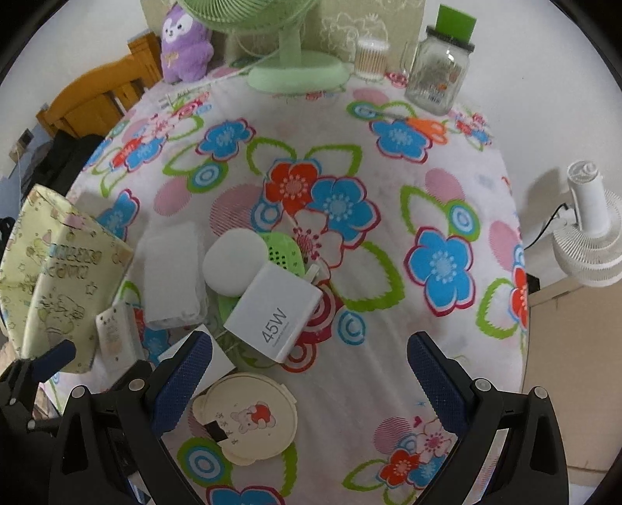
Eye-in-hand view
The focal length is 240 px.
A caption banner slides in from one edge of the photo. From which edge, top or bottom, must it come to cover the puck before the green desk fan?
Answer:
Bottom
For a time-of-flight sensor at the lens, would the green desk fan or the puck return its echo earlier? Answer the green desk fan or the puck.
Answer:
The puck
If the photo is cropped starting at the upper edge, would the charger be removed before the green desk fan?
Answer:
No
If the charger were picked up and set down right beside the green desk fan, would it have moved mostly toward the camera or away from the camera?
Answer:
Away from the camera
